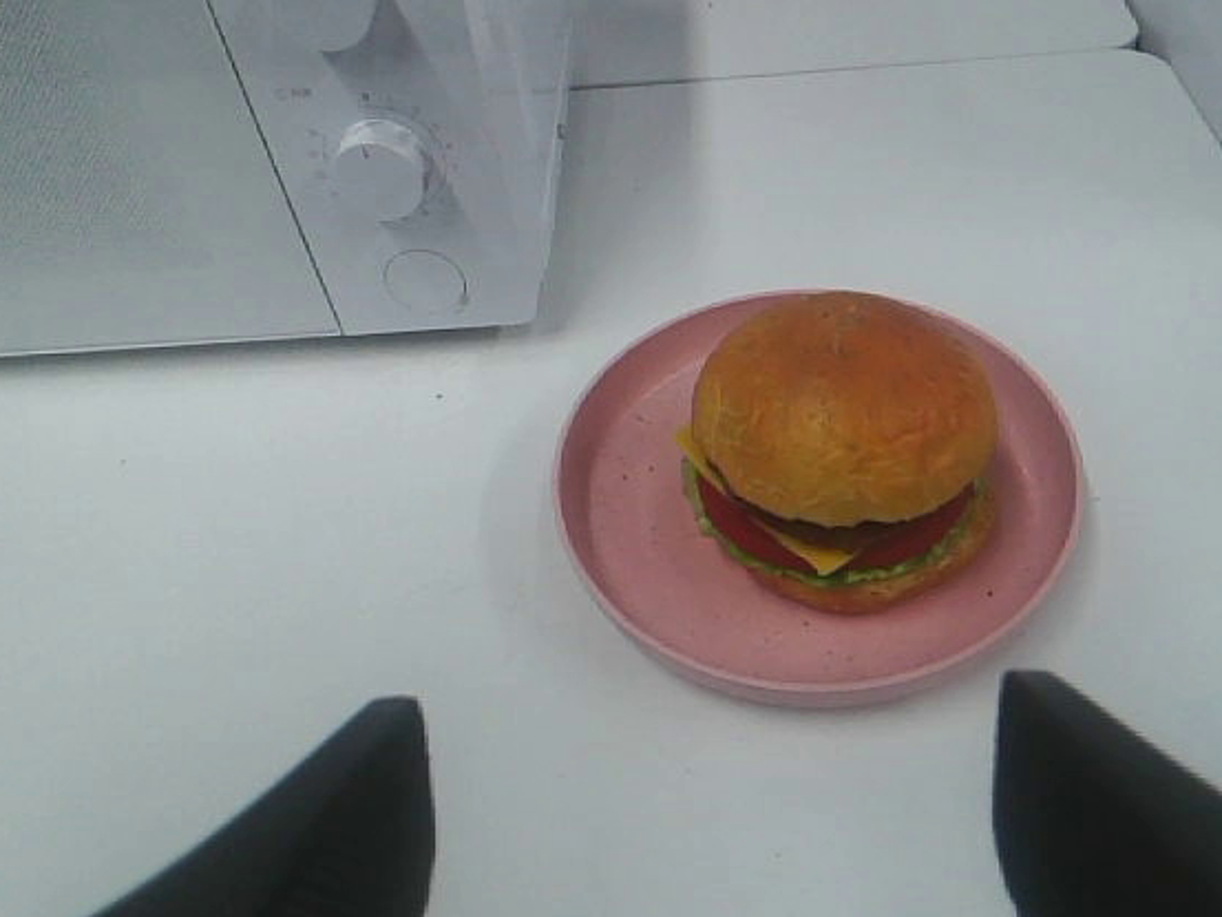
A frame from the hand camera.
**Question:** Were the burger exchanged with an item placed at the very middle of the picture, in which direction, left or right, would the item be carried?
(1) left
(2) right
**Answer:** 2

**Question:** For a product photo, which of the round white button seen at 425,281 or the burger would fit in the smaller light tent?
(1) the round white button
(2) the burger
**Answer:** 1

**Question:** Would the claim that the burger is larger than the round white button seen at 425,281 be incorrect for the real objects?
(1) no
(2) yes
**Answer:** 1

**Question:** To touch the burger and then the round white button seen at 425,281, should the gripper travel to the right or left?
(1) right
(2) left
**Answer:** 2

**Question:** With sorted(objs, key=lambda o: -o.x), would the round white button seen at 425,281 appear after or before a detection at the image's centre column?
(1) after
(2) before
**Answer:** 1

